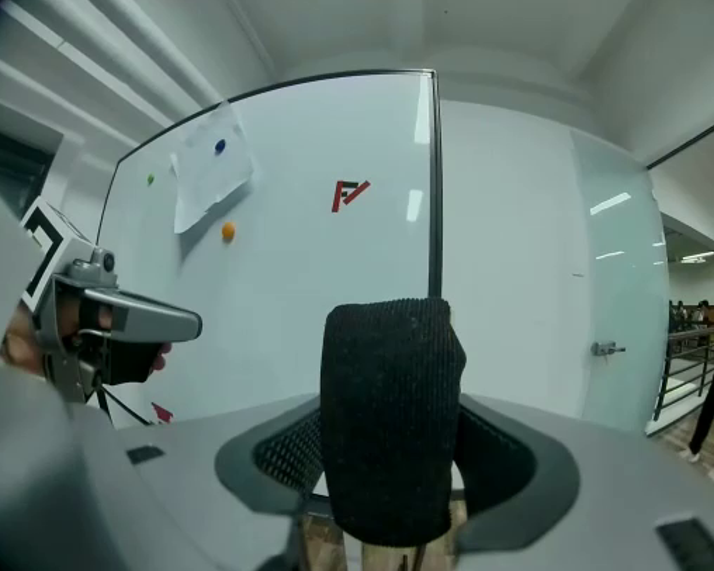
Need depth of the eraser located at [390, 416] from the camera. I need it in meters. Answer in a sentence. Measured from the camera, the eraser located at [390, 416] is 0.074 m away.
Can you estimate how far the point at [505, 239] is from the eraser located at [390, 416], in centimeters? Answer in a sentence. The real-world distance between the eraser located at [390, 416] and the point at [505, 239] is approximately 120.5 cm.
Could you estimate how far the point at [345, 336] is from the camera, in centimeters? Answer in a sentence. The camera is separated from the point at [345, 336] by 9.1 cm.
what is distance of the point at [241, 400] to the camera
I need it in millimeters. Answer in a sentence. Looking through the camera, the point at [241, 400] is about 354 mm away.
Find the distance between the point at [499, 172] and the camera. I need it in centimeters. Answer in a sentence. Measured from the camera, the point at [499, 172] is 98.2 cm away.
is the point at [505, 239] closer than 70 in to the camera Yes.
